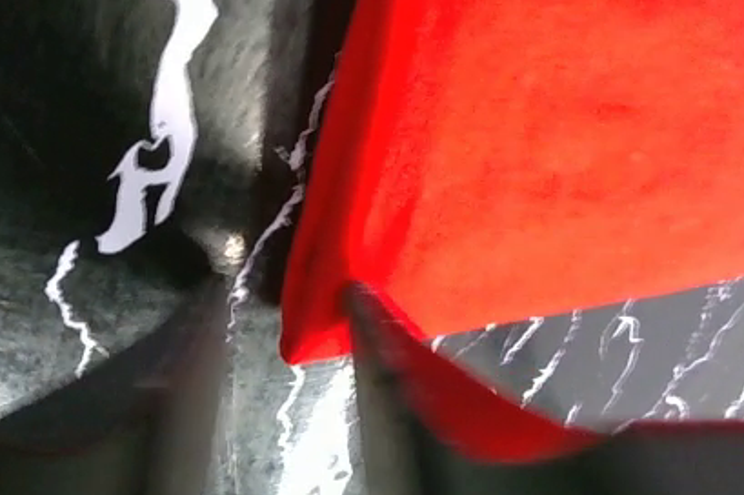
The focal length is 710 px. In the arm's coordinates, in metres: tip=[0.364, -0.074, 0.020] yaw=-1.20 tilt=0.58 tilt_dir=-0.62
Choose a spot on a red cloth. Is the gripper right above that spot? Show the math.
Red cloth: at (604, 91)
Where the gripper would land: (264, 273)
Error right in the picture ≈ 0.079 m
Error up in the picture ≈ 0.033 m
Picture right, in the arm's axes = (cos(yaw), sin(yaw)) = (cos(-1.20), sin(-1.20)) = (0.362, -0.932)
Picture up, in the arm's axes = (-sin(yaw), cos(yaw)) = (0.932, 0.362)
Move = error right × picture right + error up × picture up = 0.079 × (0.362, -0.932) + 0.033 × (0.932, 0.362) = (0.059, -0.062) m
New position = tip + move = (0.364, -0.074) + (0.059, -0.062) = (0.423, -0.136) m
Distance to move = √(0.059² + (-0.062)²) = 0.086 m
Lined up (within 0.02 m)? 0.086 ≥ 0.02, so no
